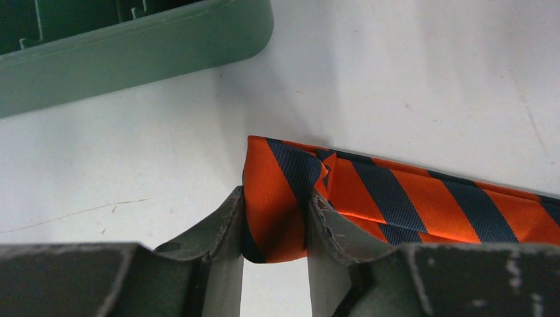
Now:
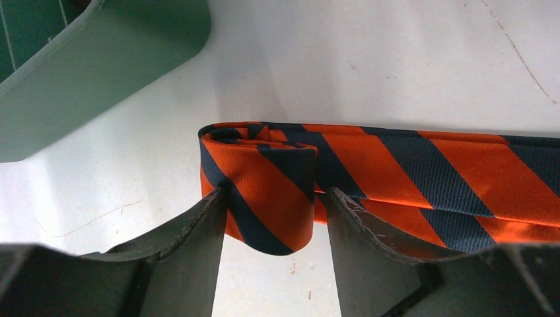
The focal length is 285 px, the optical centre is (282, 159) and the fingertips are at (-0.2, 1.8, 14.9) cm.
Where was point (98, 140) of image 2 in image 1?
[92, 122]
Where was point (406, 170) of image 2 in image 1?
[465, 211]
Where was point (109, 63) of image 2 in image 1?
[175, 48]
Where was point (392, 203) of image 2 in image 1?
[448, 238]
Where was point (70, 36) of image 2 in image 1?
[181, 18]
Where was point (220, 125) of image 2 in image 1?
[288, 143]
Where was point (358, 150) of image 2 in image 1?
[424, 189]
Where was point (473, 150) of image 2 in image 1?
[516, 203]
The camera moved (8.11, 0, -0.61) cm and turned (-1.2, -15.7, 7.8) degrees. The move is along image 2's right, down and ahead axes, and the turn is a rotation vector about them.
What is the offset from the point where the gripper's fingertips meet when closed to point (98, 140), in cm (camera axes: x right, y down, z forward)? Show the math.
In image 1: (92, 122)
Lens distortion: small
With the camera's turn undone = (92, 122) rotated by (1.2, 15.7, -7.8) degrees = (186, 139)
Shift in x = 186 - 98 = 88 px
Pixels from centre = 186 - 282 = -96 px
Depth = (focal length × move right - pixels from centre × move ahead) / shift = (285 × 8.11 - (-96) × (-0.61)) / 88 = (2311.35 - 58.56) / 88 = 2252.79 / 88 = 25.6 cm
Right of the camera ≈ -16.7 cm
Down from the camera ≈ -1.7 cm
From the fingertips = (right, down, depth) - fingertips = (-16.7, -1.7, 25.6) - (-0.2, 1.8, 14.9) = (-16.5, -3.5, 10.7) cm
Between the fingers? no
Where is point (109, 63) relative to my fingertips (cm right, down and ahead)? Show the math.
In image 1: (175, 48)
Lens distortion: small
With the camera's turn undone = (175, 48) rotated by (1.2, 15.7, -7.8) degrees = (244, 58)
Shift in x = 244 - 109 = 135 px
Pixels from centre = 244 - 282 = -38 px
Depth = (focal length × move right - pixels from centre × move ahead) / shift = (285 × 8.11 - (-38) × (-0.61)) / 135 = (2311.35 - 23.18) / 135 = 2288.17 / 135 = 16.9 cm
Right of the camera = (x - centre x) × depth / focal length = (109 - 282) × 16.9 / 285 = -10.3 cm
Down from the camera = (y - centre y) × depth / focal length = (63 - 159) × 16.9 / 285 = -5.7 cm
From the fingertips = (right, down, depth) - fingertips = (-10.3, -5.7, 16.9) - (-0.2, 1.8, 14.9) = (-10.1, -7.5, 2.0) cm
Between the fingers? no
